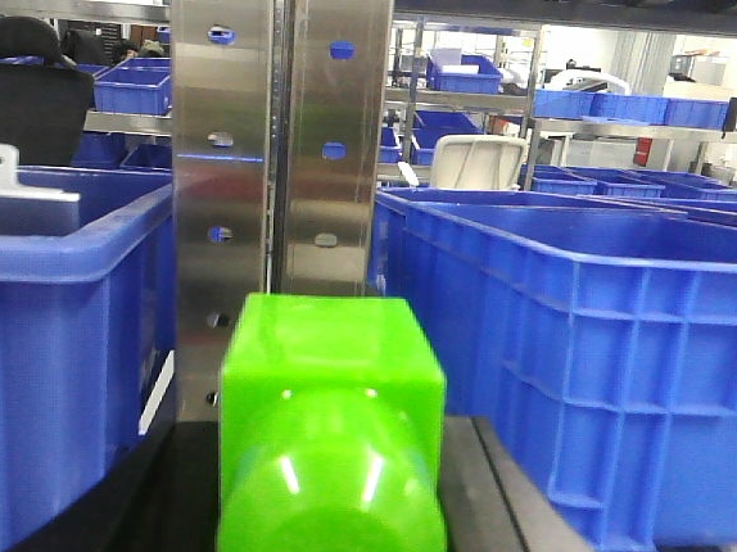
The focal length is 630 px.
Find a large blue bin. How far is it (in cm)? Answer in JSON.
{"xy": [580, 327], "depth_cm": 32.7}
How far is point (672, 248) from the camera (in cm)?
71.2
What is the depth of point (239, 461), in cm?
8.4
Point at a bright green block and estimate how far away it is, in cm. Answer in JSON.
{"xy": [333, 532], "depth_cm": 7.6}
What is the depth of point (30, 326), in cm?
25.1
